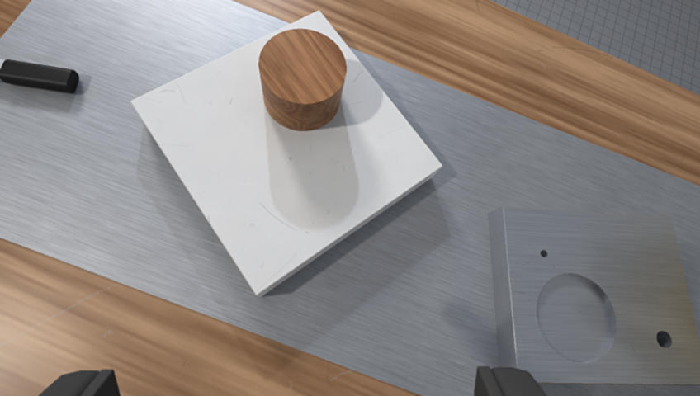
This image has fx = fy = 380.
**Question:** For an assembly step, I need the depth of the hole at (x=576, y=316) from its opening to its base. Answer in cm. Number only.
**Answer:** 0.4

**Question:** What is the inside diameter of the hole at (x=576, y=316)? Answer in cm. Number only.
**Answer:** 5.0

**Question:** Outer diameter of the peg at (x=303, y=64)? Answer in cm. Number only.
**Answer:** 4.7

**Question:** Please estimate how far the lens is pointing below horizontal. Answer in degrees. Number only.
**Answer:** 72

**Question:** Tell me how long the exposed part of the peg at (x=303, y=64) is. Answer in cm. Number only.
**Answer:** 3.2

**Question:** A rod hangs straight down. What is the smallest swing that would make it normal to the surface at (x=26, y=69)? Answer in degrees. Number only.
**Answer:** 0

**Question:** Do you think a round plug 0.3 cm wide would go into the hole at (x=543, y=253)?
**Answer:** yep

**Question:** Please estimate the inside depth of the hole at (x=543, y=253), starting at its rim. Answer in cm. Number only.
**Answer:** 0.5

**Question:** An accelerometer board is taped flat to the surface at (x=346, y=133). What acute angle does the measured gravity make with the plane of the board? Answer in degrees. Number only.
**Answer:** 90

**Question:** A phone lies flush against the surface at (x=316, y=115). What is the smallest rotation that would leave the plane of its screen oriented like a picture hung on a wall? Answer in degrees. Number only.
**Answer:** 0

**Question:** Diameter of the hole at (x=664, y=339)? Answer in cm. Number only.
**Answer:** 1.0

